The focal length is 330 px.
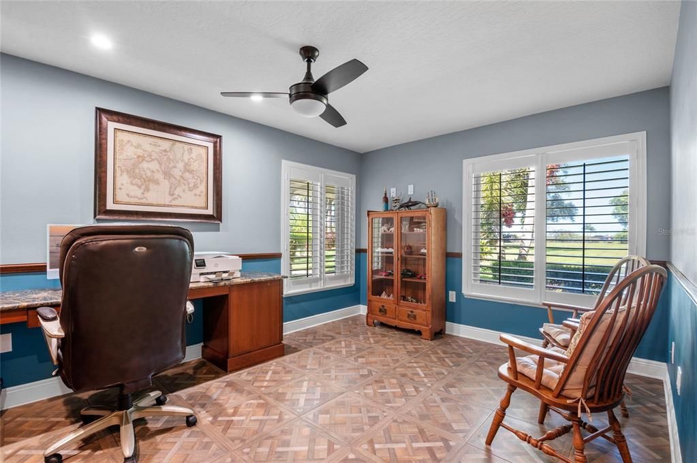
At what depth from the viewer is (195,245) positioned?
3.27 metres

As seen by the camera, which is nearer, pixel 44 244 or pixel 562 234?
pixel 44 244

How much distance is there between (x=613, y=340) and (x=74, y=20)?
3.41 m

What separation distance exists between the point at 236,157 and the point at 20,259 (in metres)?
1.98

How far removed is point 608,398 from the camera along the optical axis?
1.60 meters

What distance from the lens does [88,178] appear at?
2686 mm

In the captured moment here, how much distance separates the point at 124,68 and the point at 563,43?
3.23 metres

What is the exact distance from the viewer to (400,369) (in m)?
2.98

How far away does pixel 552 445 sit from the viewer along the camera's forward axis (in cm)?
193

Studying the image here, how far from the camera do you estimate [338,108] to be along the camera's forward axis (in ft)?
11.2

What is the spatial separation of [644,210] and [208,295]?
383 centimetres

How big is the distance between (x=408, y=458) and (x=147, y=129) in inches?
129

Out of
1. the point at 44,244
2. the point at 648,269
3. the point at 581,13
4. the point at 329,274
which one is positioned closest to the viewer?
the point at 648,269

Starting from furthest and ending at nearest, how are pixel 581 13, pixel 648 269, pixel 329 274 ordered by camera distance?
1. pixel 329 274
2. pixel 581 13
3. pixel 648 269

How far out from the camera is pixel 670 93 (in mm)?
2762

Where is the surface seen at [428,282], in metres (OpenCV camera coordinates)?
(0.95, 0.61, 3.91)

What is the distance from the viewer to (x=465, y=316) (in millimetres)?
3992

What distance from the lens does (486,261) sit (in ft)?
12.6

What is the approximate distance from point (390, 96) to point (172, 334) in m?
2.63

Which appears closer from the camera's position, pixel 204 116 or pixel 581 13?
pixel 581 13

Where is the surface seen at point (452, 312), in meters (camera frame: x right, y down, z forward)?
(1.29, 1.01, 4.10)

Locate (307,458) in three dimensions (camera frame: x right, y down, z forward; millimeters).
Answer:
(-224, 1243, 1795)
